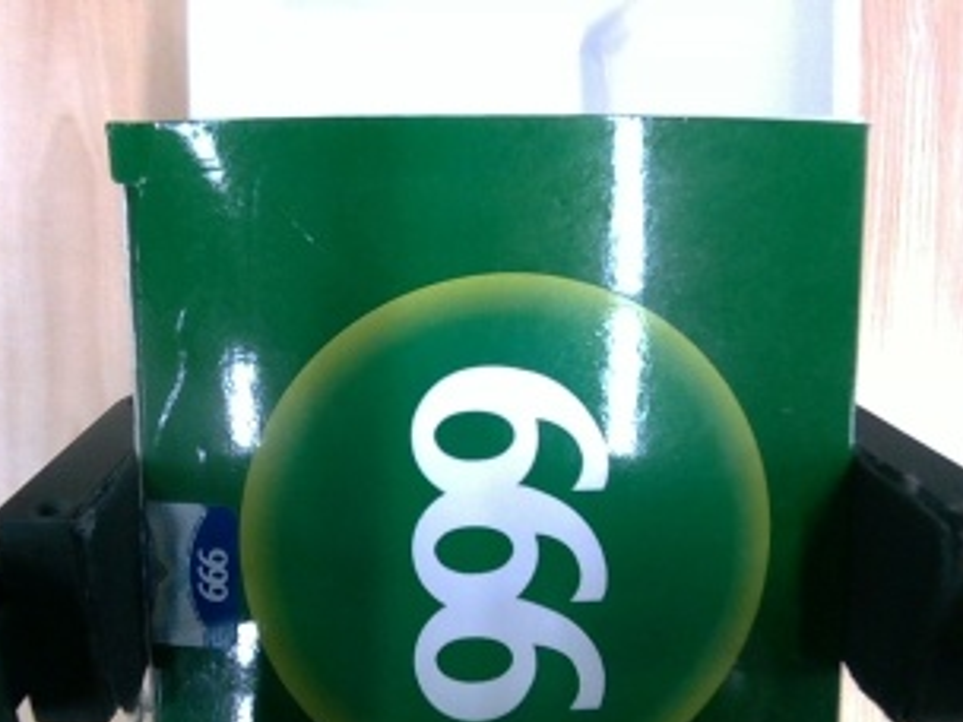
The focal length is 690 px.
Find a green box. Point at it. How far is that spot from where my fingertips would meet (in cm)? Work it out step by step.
Where the fingertips would meet: pixel (474, 419), depth ≈ 11.2 cm
Green box: pixel (498, 321), depth ≈ 6.1 cm
Forward = object depth − fingertip depth = 6.1 − 11.2 = -5.1 cm
Right of the fingertips ≈ -0.2 cm
Down from the fingertips ≈ -1.2 cm
Straight-line distance = √(forward² + right² + down²) = √((-5.1)² + (-0.2)² + (-1.2)²) = 5.2 cm
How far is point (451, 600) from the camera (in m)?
0.062
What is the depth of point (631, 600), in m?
0.063
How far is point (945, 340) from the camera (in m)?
0.352
